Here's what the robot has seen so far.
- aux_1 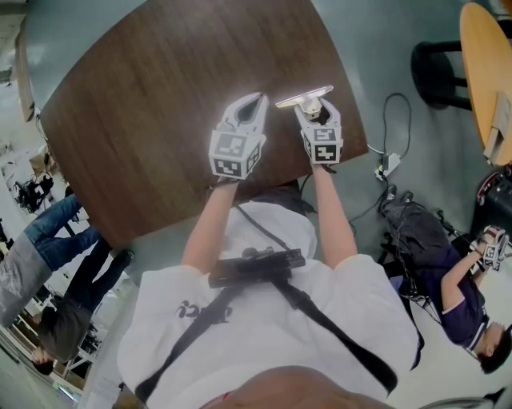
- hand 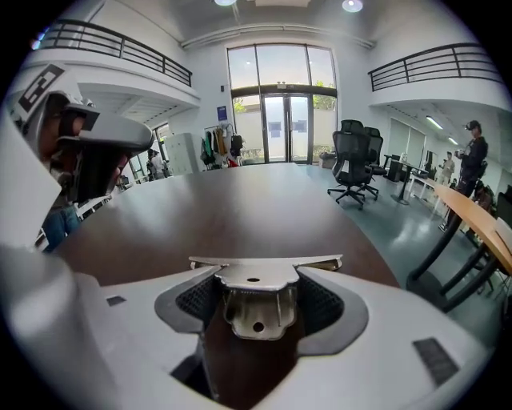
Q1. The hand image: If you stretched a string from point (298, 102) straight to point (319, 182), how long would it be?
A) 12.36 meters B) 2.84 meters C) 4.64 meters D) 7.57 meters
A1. B

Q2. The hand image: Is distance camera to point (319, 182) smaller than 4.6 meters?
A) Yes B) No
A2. A

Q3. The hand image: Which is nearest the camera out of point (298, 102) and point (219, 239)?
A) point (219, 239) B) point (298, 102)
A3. A

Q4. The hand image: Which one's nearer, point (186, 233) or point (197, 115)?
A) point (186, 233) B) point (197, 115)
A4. A

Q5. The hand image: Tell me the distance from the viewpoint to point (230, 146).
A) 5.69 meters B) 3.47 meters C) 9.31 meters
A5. B

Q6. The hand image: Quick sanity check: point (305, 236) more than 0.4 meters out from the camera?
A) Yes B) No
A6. B

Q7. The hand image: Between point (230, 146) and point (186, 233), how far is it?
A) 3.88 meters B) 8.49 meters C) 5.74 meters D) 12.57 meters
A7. A

